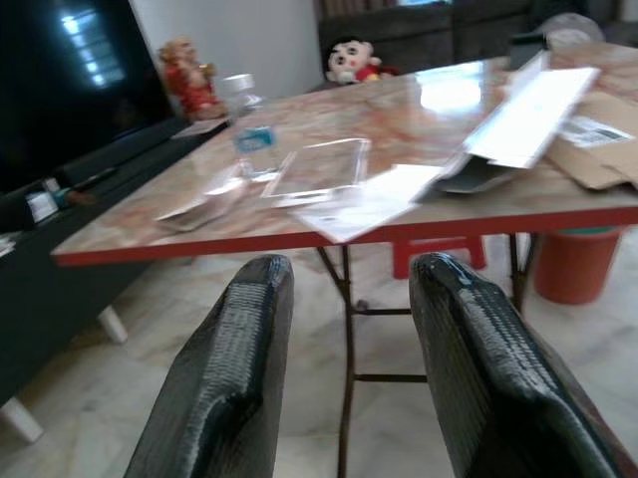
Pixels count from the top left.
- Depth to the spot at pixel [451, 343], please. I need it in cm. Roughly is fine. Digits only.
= 7
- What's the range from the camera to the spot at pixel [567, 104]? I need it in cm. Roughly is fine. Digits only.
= 42
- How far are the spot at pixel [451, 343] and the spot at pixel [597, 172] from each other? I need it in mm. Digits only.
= 362
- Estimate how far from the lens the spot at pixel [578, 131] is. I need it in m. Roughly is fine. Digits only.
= 0.44
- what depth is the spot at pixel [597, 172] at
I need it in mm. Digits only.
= 351
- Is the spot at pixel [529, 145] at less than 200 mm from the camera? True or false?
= false
